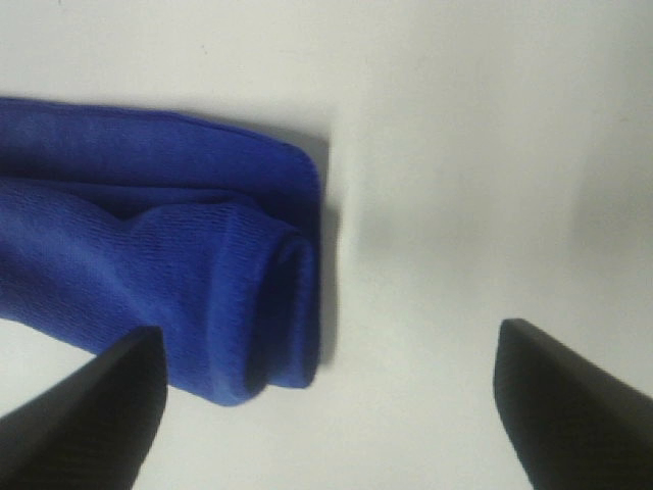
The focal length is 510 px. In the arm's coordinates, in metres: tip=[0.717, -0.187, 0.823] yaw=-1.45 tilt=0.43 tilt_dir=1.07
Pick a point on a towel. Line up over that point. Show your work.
Towel: pixel (173, 222)
Where the gripper would land: (395, 285)
Gap right in the picture ≈ -0.078 m
Gap up in the picture ≈ 0.025 m
Picture right, in the arm's axes = (cos(yaw), sin(yaw)) = (cos(-1.45), sin(-1.45)) = (0.121, -0.993)
Picture up, in the arm's axes = (-sin(yaw), cos(yaw)) = (0.993, 0.121)
Move = gap right · picture right + gap up · picture up = -0.078 · (0.121, -0.993) + 0.025 · (0.993, 0.121) = (0.015, 0.080) m
New position = tip + move = (0.717, -0.187) + (0.015, 0.080) = (0.732, -0.107) m
Distance to move = √(0.015² + 0.080²) = 0.081 m
Lined up before moving (within 0.02 m)? 0.081 ≥ 0.02, so no
